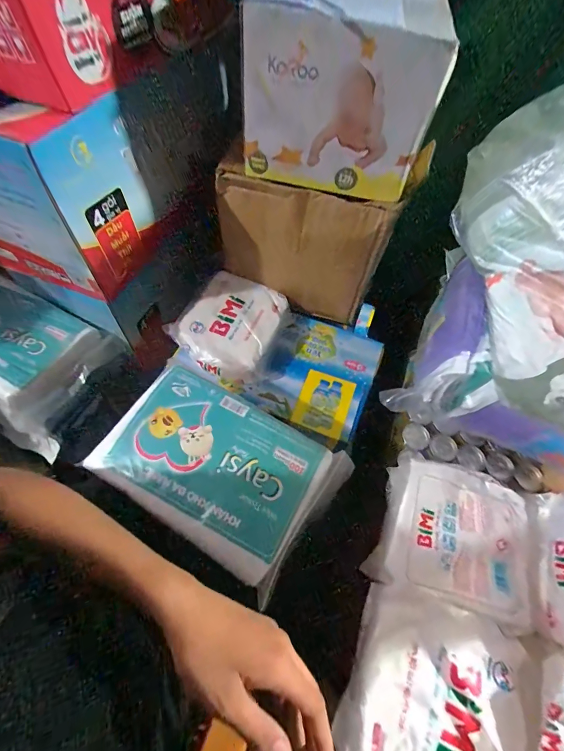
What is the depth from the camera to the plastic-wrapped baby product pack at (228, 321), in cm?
68.0
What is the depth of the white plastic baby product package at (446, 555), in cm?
47.9
